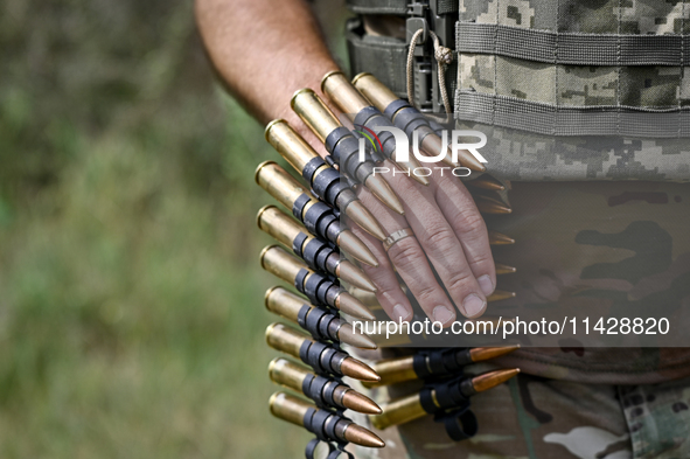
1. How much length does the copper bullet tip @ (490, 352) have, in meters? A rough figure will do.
0.02m.
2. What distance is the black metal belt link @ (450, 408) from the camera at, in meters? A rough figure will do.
0.46m.
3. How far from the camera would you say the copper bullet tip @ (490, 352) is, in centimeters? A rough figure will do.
44cm.
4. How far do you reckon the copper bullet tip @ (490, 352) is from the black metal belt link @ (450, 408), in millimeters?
38mm.
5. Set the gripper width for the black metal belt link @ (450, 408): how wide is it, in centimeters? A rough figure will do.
2cm.
